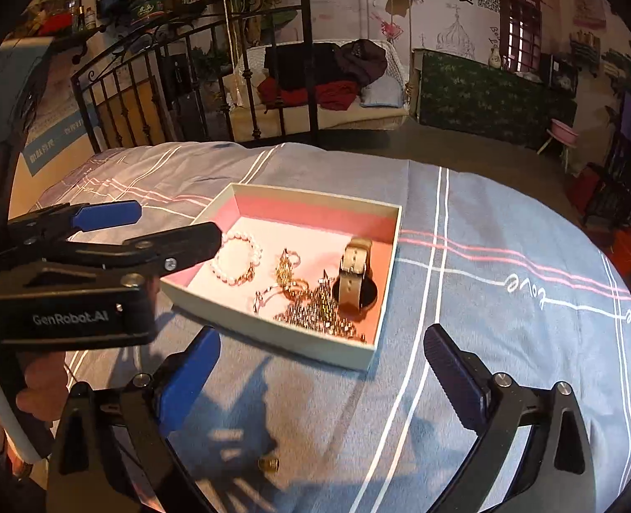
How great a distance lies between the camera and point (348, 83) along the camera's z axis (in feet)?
4.034

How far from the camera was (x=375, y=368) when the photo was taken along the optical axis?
0.583 ft

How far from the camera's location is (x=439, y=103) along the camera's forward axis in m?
1.757

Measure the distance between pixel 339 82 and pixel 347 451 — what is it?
5.168ft

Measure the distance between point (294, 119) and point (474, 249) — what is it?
129.4 centimetres

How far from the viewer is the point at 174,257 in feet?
0.301

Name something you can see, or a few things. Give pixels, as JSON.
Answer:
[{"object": "small gold ring", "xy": [269, 465]}]

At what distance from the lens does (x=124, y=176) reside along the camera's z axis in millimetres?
477

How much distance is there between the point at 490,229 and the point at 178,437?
386mm

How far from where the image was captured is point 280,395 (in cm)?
16.7

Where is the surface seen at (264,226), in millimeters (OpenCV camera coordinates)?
(-60, -35, 299)

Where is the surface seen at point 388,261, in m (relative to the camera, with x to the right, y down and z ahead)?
(0.073, 0.005, 0.251)

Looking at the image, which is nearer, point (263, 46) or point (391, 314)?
point (391, 314)

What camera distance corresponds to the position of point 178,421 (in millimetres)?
62

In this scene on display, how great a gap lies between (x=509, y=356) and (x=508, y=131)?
2.630m

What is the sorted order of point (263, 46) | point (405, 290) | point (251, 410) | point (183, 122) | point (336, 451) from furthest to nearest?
1. point (263, 46)
2. point (183, 122)
3. point (405, 290)
4. point (251, 410)
5. point (336, 451)

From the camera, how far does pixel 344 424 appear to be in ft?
0.489

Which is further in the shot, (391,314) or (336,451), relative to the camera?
(391,314)
